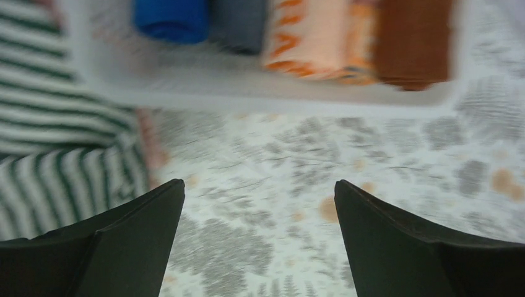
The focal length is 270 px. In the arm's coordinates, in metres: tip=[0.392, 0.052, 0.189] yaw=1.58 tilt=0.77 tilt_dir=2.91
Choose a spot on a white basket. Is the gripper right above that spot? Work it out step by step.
White basket: at (141, 71)
Going straight down, the gripper lands at: (228, 148)
Gap right in the picture ≈ -0.091 m
Gap up in the picture ≈ 0.086 m
Picture right, in the arm's axes = (cos(yaw), sin(yaw)) = (cos(1.58), sin(1.58)) = (-0.009, 1.000)
Picture up, in the arm's axes = (-sin(yaw), cos(yaw)) = (-1.000, -0.009)
Move = gap right · picture right + gap up · picture up = -0.091 · (-0.009, 1.000) + 0.086 · (-1.000, -0.009) = (-0.085, -0.092) m
New position = tip + move = (0.392, 0.052) + (-0.085, -0.092) = (0.307, -0.040) m
Length of the move = √((-0.085)² + (-0.092)²) = 0.125 m
Lined up (within 0.02 m)? 0.125 ≥ 0.02, so no
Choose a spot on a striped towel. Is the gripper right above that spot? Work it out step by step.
Striped towel: at (73, 172)
Going straight down, the gripper lands at: (228, 148)
Gap right in the picture ≈ -0.145 m
Gap up in the picture ≈ -0.011 m
Picture right, in the arm's axes = (cos(yaw), sin(yaw)) = (cos(1.58), sin(1.58)) = (-0.009, 1.000)
Picture up, in the arm's axes = (-sin(yaw), cos(yaw)) = (-1.000, -0.009)
Move = gap right · picture right + gap up · picture up = -0.145 · (-0.009, 1.000) + (-0.011) · (-1.000, -0.009) = (0.012, -0.145) m
New position = tip + move = (0.392, 0.052) + (0.012, -0.145) = (0.404, -0.093) m
Length of the move = √(0.012² + (-0.145)²) = 0.145 m
Lined up (within 0.02 m)? 0.145 ≥ 0.02, so no
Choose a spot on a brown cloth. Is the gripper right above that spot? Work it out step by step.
Brown cloth: at (410, 55)
Going straight down, the gripper lands at: (228, 148)
Gap right in the picture ≈ 0.158 m
Gap up in the picture ≈ 0.095 m
Picture right, in the arm's axes = (cos(yaw), sin(yaw)) = (cos(1.58), sin(1.58)) = (-0.009, 1.000)
Picture up, in the arm's axes = (-sin(yaw), cos(yaw)) = (-1.000, -0.009)
Move = gap right · picture right + gap up · picture up = 0.158 · (-0.009, 1.000) + 0.095 · (-1.000, -0.009) = (-0.096, 0.157) m
New position = tip + move = (0.392, 0.052) + (-0.096, 0.157) = (0.296, 0.209) m
Length of the move = √((-0.096)² + 0.157²) = 0.184 m
Lined up (within 0.02 m)? 0.184 ≥ 0.02, so no
